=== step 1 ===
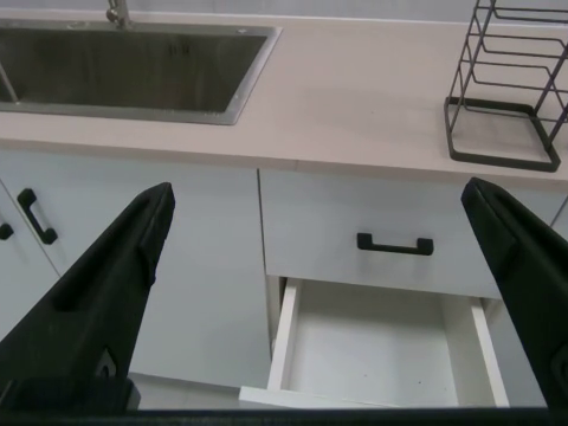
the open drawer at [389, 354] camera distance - 27 inches
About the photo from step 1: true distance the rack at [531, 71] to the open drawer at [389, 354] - 22 inches
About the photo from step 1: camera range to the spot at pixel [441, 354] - 27 inches
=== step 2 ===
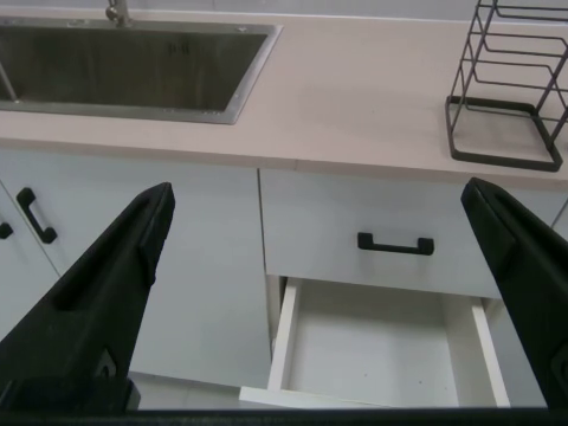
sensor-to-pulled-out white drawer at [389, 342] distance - 27 inches
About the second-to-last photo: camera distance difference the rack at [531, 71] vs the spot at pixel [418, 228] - 6 inches
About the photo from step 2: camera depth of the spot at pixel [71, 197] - 22 inches
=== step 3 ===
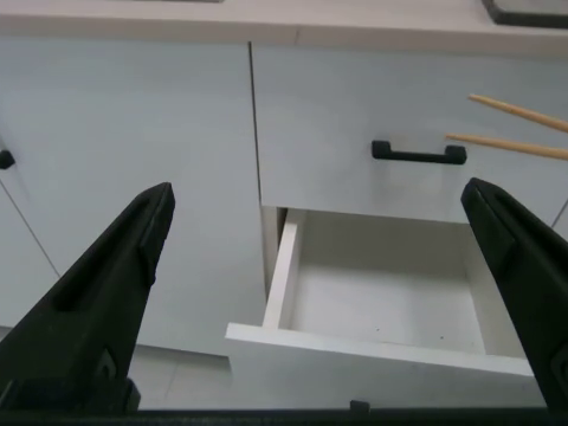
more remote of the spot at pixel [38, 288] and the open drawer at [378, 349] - The spot at pixel [38, 288]
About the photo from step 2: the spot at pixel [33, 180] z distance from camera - 21 inches
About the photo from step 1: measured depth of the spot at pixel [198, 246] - 23 inches
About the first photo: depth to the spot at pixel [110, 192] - 21 inches
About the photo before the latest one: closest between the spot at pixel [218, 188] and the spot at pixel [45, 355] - The spot at pixel [45, 355]
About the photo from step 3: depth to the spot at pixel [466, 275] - 24 inches
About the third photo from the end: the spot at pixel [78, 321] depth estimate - 3 inches
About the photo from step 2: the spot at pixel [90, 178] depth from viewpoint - 20 inches
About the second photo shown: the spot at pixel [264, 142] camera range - 18 inches
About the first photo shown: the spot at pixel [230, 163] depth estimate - 18 inches
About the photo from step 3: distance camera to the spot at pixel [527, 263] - 4 inches
